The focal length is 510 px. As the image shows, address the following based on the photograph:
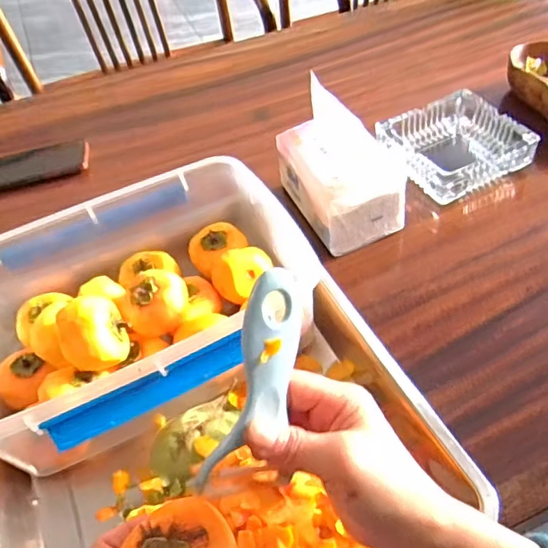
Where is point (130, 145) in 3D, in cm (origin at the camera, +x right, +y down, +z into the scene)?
(-20.6, -18.4, 80.5)

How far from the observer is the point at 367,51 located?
897 mm

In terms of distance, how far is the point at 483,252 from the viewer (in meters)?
0.557

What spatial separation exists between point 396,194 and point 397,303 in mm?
121

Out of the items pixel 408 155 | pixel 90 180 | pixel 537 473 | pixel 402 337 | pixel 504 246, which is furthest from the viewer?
pixel 90 180

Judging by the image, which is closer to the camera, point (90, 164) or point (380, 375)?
point (380, 375)

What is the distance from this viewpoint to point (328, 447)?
0.794ft

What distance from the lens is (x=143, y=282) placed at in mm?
471

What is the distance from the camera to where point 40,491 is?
43.7 cm

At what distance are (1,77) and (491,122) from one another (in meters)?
0.971

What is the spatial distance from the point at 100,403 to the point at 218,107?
22.30 inches

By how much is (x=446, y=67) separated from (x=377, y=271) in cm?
42.8

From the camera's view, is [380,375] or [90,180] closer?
[380,375]

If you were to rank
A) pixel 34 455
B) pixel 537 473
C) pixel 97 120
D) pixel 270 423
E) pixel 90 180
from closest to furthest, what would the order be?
pixel 270 423, pixel 537 473, pixel 34 455, pixel 90 180, pixel 97 120

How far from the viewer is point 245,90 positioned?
0.842m

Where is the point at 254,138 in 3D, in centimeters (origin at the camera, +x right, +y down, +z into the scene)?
(-2.4, -19.7, 78.9)

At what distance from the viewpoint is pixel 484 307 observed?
506 mm

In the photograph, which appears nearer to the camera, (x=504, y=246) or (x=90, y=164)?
(x=504, y=246)

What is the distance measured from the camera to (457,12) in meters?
0.971

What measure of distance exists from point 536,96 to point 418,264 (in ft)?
1.107

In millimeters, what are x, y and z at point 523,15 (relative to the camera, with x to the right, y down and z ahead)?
(436, -445, 896)

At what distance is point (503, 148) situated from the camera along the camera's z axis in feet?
2.141

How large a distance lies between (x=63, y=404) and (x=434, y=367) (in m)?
0.318
